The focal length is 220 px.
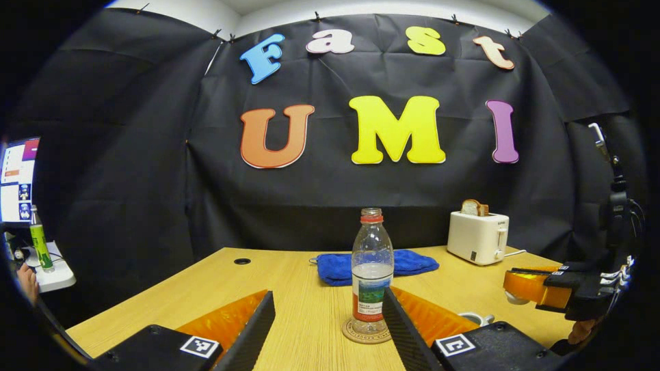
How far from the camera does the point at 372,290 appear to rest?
24.9cm

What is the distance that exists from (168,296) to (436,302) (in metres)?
0.55

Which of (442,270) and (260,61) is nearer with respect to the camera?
(442,270)

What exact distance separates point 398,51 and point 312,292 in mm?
1067

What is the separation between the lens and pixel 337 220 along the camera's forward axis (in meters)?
0.72

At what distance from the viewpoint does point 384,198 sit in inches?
27.97

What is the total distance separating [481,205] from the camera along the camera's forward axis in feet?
1.89

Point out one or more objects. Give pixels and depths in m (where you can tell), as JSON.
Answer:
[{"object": "monitor", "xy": [16, 177]}, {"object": "small white lid", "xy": [515, 299]}, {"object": "white toaster", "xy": [477, 236], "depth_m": 0.513}, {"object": "clear water bottle", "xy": [372, 271]}, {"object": "round coaster", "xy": [367, 333], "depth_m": 0.248}, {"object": "white teapot", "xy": [476, 319]}]

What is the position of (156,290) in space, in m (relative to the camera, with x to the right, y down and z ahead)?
(-0.382, 0.246, 0.308)

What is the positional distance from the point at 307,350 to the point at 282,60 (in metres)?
1.14

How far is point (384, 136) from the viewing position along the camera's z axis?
28.83 inches

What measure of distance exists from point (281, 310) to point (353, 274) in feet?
0.59

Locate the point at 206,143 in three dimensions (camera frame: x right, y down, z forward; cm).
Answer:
(-49.9, -20.3, 77.9)

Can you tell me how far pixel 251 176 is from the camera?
76.3 centimetres

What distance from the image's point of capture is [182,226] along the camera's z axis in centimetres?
69.6

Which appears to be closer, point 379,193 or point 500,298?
point 500,298

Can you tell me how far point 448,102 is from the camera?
725 millimetres
